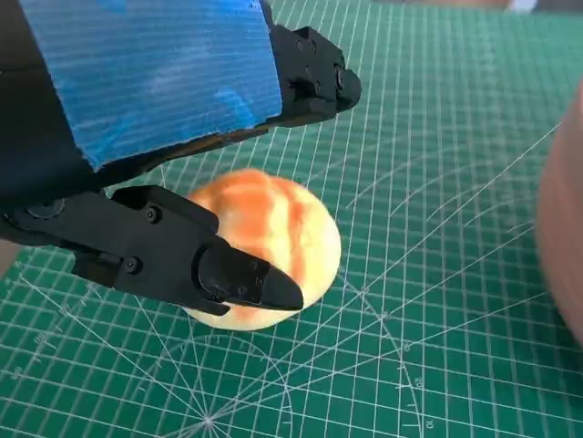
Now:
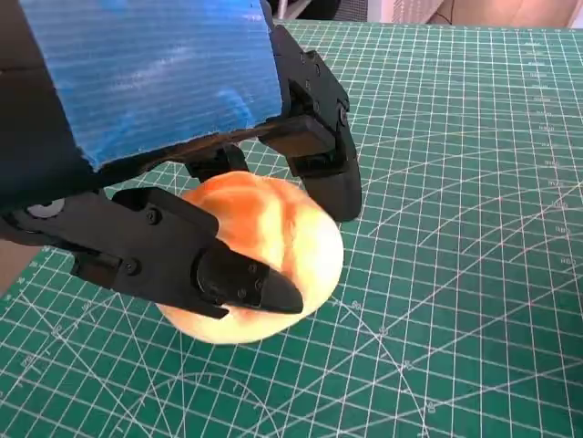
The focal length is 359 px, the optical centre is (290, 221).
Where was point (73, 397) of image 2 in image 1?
[92, 366]
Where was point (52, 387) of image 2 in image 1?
[69, 359]
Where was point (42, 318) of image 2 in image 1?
[46, 297]
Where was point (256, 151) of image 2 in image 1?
hidden
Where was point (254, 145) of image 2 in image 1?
hidden
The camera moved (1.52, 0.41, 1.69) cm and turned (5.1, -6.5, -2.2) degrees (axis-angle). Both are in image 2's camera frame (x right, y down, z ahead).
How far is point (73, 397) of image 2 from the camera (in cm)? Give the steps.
In image 1: (92, 366)
Lens distortion: small
Without the rotation = (92, 366) rotated by (-5.1, 6.5, 2.2) degrees = (130, 388)
Disparity in x = 130 - 73 = 57 px
Pixels from centre = 130 - 290 = -160 px
Depth = (focal length * move right - pixels from centre * move ahead) / disparity = (359 * 1.52 - (-160) * 1.69) / 57 = (545.68 - (-270.4)) / 57 = 816.08 / 57 = 14.3 cm
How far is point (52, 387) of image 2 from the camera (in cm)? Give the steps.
In image 1: (69, 359)
Lens distortion: small
Without the rotation = (69, 359) rotated by (-5.1, 6.5, 2.2) degrees = (109, 379)
Disparity in x = 109 - 52 = 57 px
Pixels from centre = 109 - 290 = -181 px
Depth = (focal length * move right - pixels from centre * move ahead) / disparity = (359 * 1.52 - (-181) * 1.69) / 57 = (545.68 - (-305.89)) / 57 = 851.57 / 57 = 14.9 cm
